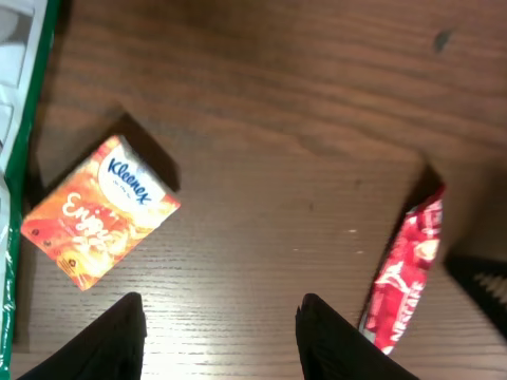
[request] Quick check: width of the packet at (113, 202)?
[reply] 5.0 centimetres
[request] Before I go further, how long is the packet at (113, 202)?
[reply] 7.1 centimetres
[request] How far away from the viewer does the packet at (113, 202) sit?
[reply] 18.0 centimetres
